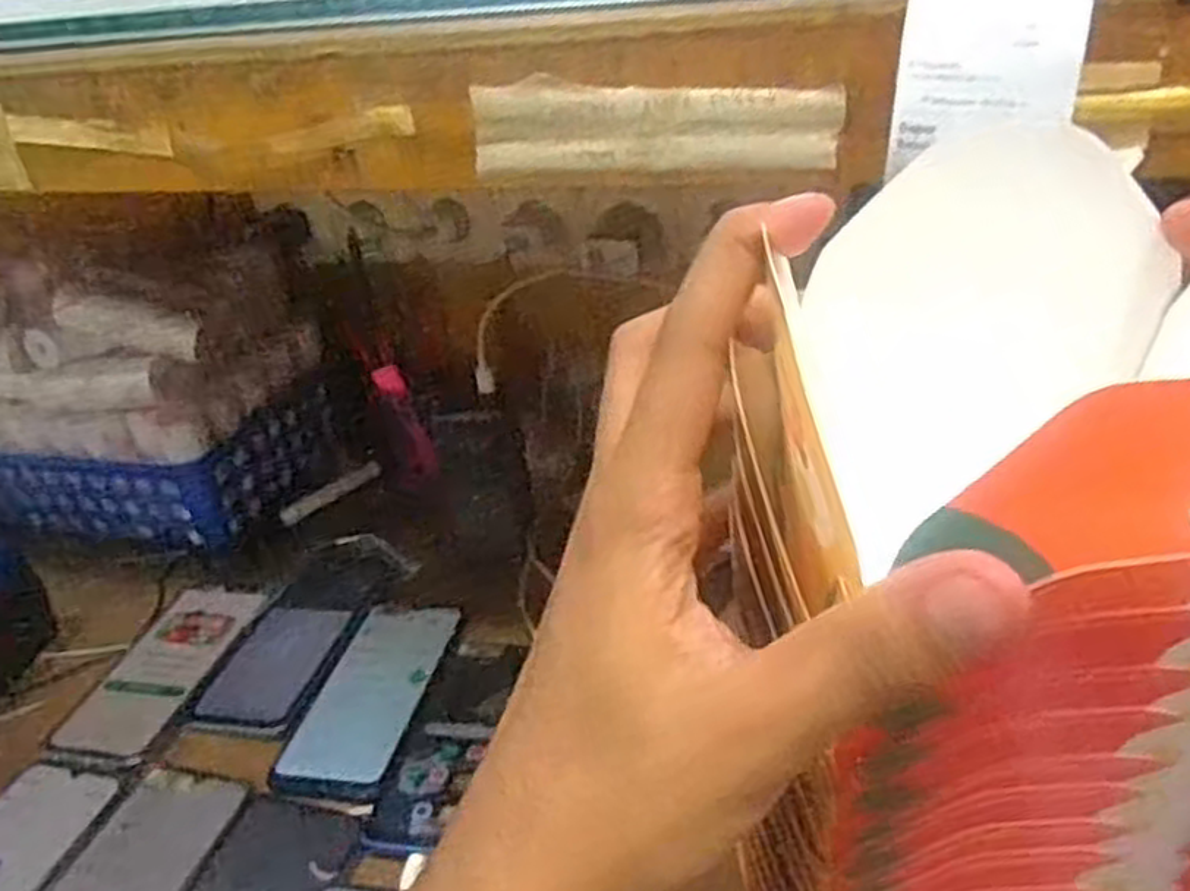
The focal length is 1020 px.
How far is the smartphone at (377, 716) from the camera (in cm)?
65.3
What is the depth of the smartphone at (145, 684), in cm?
70.7
